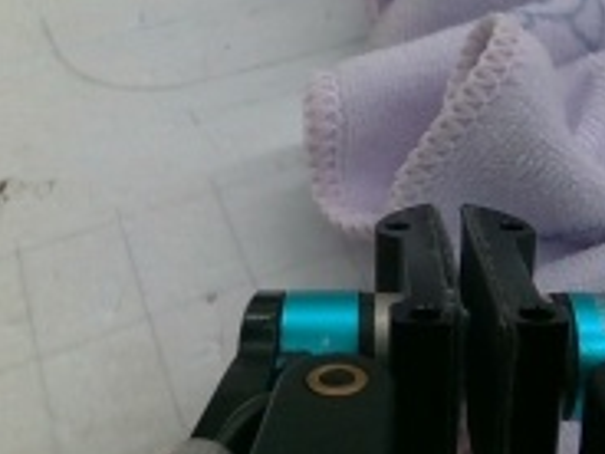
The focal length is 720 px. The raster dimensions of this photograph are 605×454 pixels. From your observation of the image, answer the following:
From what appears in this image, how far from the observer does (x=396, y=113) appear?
0.13 metres

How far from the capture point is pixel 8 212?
0.15 m

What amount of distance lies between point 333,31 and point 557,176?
88 mm

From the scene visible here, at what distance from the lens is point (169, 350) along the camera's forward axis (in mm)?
130

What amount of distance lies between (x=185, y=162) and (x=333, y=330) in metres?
0.08

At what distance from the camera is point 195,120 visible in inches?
6.47

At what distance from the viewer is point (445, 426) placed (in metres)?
0.08

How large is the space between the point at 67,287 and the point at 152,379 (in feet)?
0.09

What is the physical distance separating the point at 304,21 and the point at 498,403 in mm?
131

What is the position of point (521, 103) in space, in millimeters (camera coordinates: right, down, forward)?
(33, -18, 104)

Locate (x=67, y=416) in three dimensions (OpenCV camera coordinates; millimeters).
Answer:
(-39, 32, 124)

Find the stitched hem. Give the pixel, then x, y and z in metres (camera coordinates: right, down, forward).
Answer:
[488, 87], at (0.028, -0.021, 0.103)

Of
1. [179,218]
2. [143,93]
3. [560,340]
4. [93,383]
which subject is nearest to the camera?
[560,340]

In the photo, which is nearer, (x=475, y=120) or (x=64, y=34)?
(x=475, y=120)

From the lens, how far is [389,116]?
0.420 ft

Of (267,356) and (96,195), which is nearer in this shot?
(267,356)

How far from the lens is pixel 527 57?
4.09 inches

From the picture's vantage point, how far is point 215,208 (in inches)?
5.85
